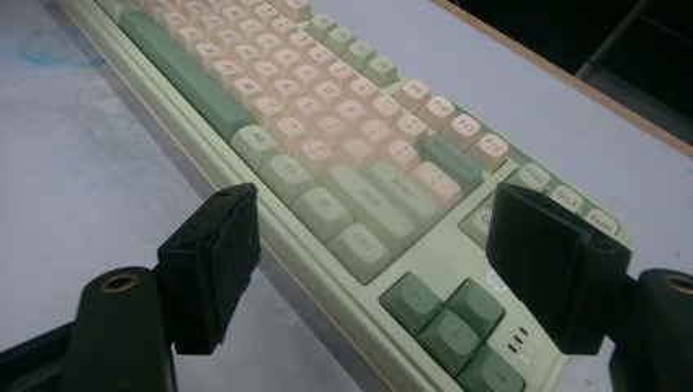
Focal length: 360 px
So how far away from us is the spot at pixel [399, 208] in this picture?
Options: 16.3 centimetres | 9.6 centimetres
16.3 centimetres
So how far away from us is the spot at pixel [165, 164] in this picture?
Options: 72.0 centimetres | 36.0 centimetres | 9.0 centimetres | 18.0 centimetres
18.0 centimetres
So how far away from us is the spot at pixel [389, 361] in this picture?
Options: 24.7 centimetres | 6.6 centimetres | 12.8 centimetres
12.8 centimetres
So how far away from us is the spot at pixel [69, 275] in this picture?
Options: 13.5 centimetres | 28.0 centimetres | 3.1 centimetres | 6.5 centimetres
13.5 centimetres
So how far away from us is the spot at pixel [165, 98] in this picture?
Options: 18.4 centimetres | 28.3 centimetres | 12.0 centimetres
18.4 centimetres
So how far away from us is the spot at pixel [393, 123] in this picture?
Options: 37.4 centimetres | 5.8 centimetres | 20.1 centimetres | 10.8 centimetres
20.1 centimetres
